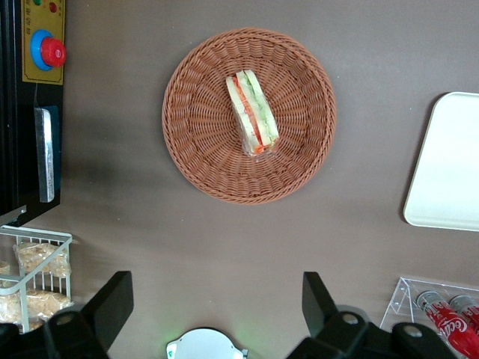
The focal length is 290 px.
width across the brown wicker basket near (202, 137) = 29 cm
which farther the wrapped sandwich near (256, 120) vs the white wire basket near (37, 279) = the white wire basket
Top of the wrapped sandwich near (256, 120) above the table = 10 cm
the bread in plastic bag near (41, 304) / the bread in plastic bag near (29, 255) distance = 13 cm
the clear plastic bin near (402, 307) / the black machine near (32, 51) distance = 87 cm
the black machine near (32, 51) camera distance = 42 cm
